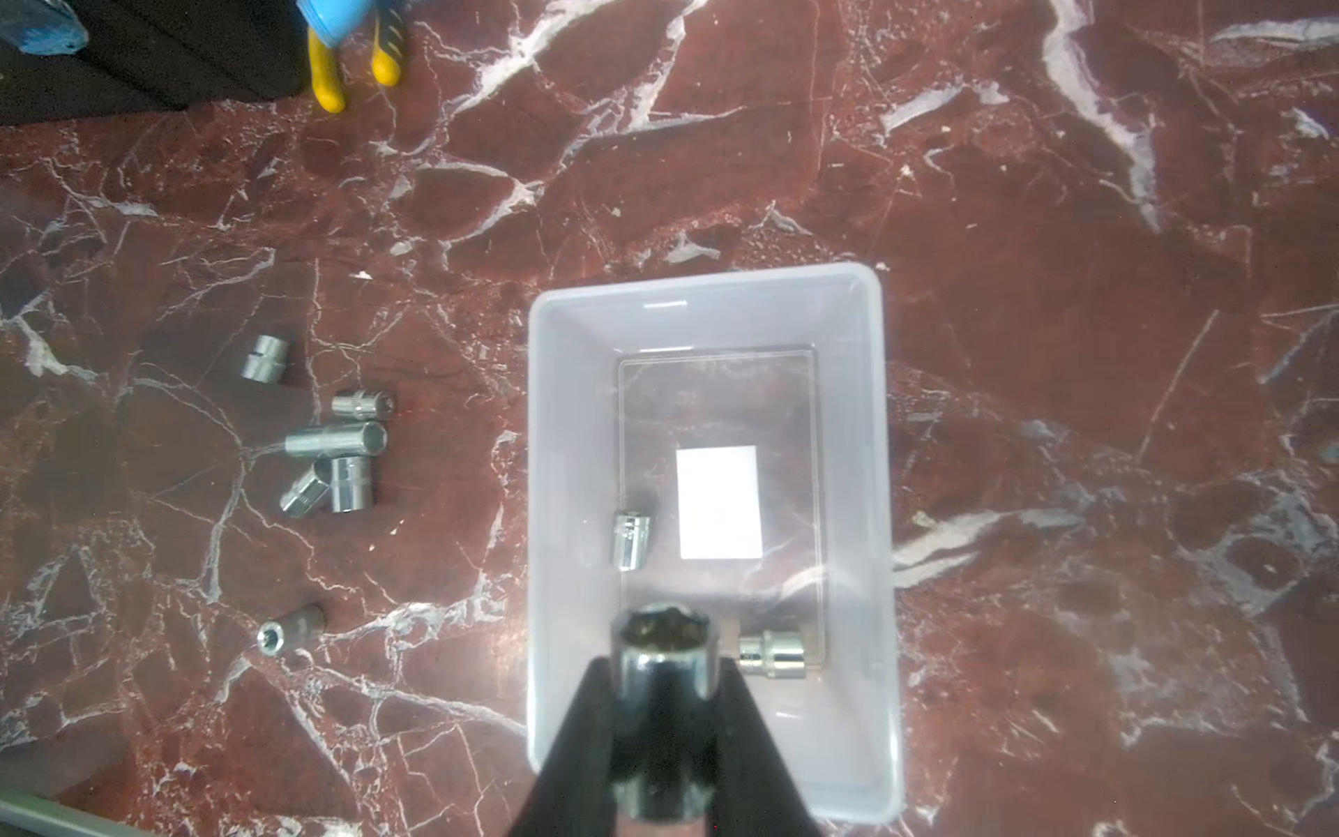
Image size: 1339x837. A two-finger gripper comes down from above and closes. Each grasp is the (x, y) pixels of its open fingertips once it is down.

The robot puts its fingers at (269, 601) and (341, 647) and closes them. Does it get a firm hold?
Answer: Yes

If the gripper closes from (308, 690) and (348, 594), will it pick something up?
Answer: No

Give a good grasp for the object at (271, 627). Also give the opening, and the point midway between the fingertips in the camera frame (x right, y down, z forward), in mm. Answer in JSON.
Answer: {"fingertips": [[296, 587], [314, 664]], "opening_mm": 38, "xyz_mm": [-184, 104, 246]}

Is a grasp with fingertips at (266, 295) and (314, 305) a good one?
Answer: No

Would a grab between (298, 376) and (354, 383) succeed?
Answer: No

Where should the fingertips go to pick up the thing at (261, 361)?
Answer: [[264, 398], [283, 319]]

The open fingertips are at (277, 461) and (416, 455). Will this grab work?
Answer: Yes

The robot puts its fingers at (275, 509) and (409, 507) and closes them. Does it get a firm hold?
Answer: Yes

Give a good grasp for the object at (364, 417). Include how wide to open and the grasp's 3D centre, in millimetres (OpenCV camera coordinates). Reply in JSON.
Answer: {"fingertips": [[335, 385], [352, 527]], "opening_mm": 71, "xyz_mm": [-166, 22, 250]}

